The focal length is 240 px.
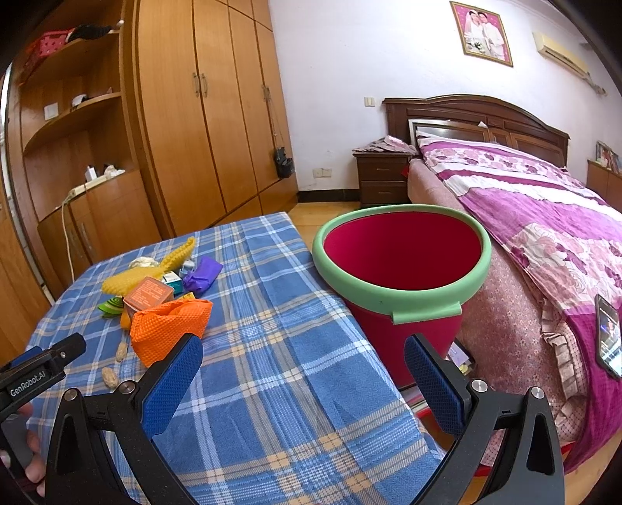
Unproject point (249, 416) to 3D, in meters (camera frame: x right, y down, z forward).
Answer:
(-0.043, 0.114, 0.154)

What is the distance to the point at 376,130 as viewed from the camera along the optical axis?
180.7 centimetres

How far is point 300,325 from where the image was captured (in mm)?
233

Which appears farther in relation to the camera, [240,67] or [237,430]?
[240,67]

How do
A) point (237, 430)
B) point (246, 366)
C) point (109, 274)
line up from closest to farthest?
1. point (237, 430)
2. point (246, 366)
3. point (109, 274)

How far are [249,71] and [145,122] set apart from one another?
1.025 m

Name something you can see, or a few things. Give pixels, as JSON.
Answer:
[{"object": "phone", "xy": [608, 334]}, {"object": "purple flowered cover", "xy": [544, 218]}]

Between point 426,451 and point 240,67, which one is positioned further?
point 240,67

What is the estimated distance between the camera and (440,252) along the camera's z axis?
366 millimetres

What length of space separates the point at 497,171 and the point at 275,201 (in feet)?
5.456

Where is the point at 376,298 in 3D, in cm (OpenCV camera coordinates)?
(7.0, 3.2, 23.0)

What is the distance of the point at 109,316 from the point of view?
0.271 metres

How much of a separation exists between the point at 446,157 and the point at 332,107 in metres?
1.094

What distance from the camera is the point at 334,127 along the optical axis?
1.902 m

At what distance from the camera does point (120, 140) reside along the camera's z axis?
0.694m

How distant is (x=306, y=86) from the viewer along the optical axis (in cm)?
173.8

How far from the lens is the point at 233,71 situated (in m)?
1.094

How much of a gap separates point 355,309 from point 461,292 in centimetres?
11.7
